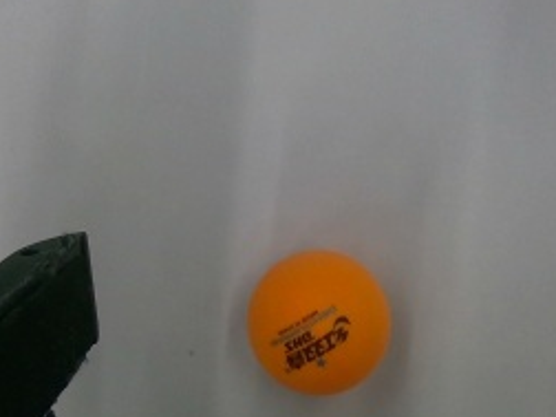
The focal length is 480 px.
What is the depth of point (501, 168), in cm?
15.3
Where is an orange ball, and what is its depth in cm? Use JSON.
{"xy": [316, 312], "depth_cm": 12.0}
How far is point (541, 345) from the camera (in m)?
0.151
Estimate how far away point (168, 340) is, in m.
0.167
